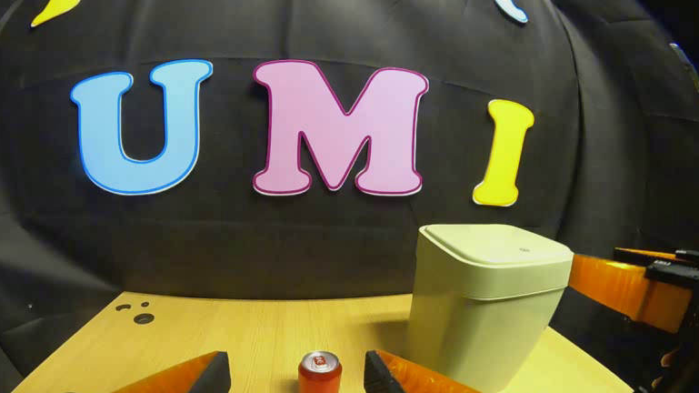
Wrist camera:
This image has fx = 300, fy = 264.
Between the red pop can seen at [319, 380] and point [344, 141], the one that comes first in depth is the red pop can seen at [319, 380].
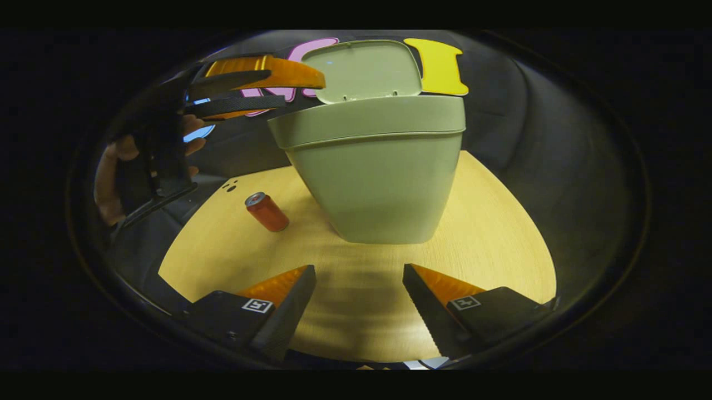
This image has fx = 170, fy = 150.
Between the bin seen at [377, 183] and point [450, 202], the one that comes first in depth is the bin seen at [377, 183].
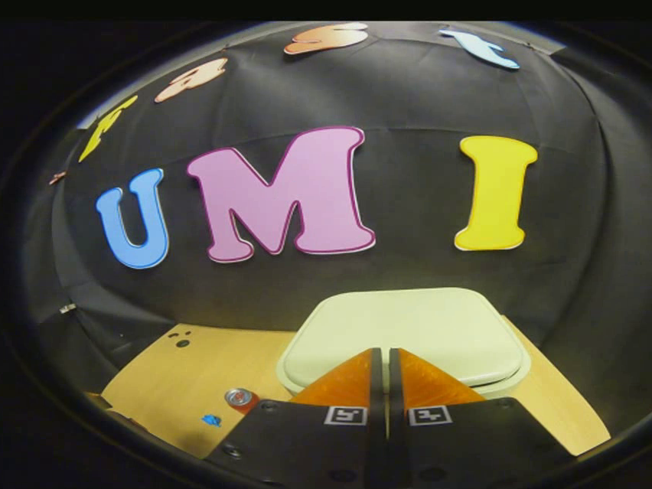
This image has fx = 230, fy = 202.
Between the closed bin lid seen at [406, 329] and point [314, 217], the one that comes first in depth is the closed bin lid seen at [406, 329].
